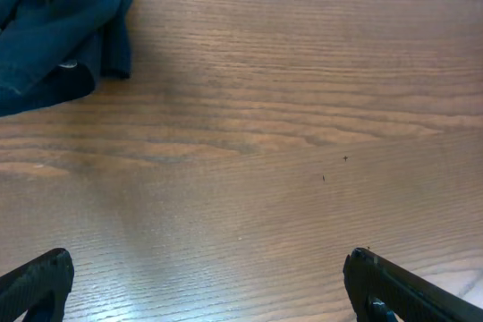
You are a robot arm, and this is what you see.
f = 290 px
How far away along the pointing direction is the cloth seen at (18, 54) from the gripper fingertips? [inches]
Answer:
4.7 in ahead.
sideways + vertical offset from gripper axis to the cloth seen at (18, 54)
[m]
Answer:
Shift 0.120 m left and 0.053 m up.
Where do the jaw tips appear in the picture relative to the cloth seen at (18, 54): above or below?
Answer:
The jaw tips appear below the cloth seen at (18, 54) in the picture.
